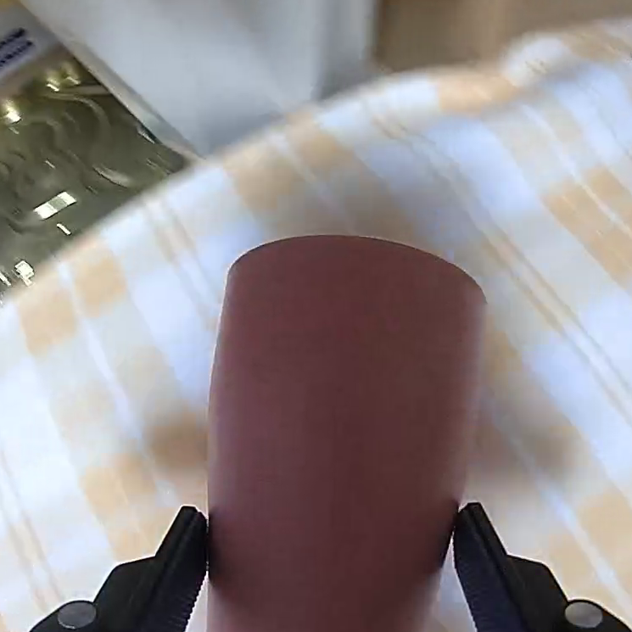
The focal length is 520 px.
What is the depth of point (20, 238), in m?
0.24
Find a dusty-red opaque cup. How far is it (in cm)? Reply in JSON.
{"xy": [348, 364], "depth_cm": 9.6}
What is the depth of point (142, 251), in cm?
19.8
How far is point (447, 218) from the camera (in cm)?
19.6
